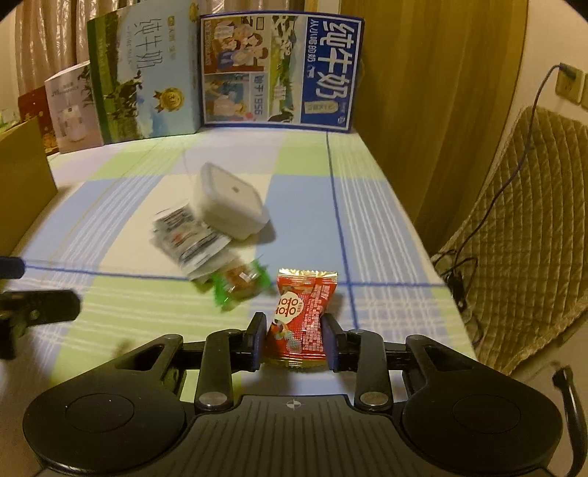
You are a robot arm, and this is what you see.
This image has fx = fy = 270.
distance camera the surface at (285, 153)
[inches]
15.1 in.
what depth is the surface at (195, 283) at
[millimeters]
204 mm.
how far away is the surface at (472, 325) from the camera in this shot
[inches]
21.8 in.
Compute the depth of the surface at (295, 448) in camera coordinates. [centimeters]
4.3 cm.
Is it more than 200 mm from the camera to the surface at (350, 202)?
Yep.
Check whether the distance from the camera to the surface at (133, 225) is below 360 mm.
Yep.
